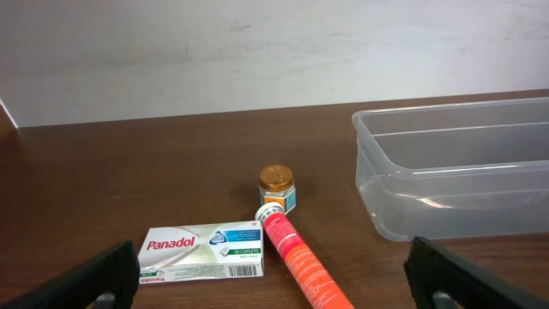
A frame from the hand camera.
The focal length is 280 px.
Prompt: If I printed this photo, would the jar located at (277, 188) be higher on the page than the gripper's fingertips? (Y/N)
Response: Y

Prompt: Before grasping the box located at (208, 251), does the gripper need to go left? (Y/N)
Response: Y

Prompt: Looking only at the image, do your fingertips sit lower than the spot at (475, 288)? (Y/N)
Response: N

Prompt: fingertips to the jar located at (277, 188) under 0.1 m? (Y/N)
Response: N

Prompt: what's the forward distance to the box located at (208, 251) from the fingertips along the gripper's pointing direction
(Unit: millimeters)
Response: Around 127 mm

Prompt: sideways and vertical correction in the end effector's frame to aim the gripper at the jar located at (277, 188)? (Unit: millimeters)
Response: 4 mm right, 101 mm down

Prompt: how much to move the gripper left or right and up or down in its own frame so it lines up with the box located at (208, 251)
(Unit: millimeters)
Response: 62 mm left, 127 mm down

